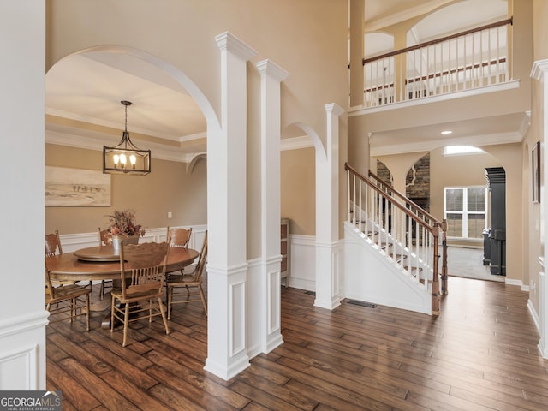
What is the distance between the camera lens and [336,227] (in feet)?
13.9

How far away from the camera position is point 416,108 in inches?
178

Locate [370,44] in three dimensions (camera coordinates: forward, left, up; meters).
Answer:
(7.27, -2.34, 3.92)

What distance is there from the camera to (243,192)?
8.54 ft

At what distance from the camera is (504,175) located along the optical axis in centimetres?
585

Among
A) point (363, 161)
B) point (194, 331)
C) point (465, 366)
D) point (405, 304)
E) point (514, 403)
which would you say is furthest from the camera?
point (363, 161)

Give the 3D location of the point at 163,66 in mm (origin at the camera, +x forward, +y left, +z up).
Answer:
(2111, 783, 983)

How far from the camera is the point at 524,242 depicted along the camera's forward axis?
498 cm

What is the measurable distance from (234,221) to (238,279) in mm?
500

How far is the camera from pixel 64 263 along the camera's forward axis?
3.42 m

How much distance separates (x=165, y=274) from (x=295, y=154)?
116 inches

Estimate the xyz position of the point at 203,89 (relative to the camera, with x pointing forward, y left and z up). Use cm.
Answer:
(232, 55, 90)

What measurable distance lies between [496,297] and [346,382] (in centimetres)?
356

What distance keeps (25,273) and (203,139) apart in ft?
15.9

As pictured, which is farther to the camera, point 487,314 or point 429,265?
point 429,265

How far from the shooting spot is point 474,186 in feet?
31.9

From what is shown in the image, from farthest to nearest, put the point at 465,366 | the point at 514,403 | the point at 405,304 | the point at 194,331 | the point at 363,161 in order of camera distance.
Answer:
the point at 363,161 > the point at 405,304 > the point at 194,331 > the point at 465,366 > the point at 514,403

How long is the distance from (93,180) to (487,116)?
251 inches

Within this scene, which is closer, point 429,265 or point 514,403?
point 514,403

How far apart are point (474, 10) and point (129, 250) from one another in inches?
295

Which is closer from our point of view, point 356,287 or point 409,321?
point 409,321

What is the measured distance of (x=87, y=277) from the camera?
304cm

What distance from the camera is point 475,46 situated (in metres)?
6.50
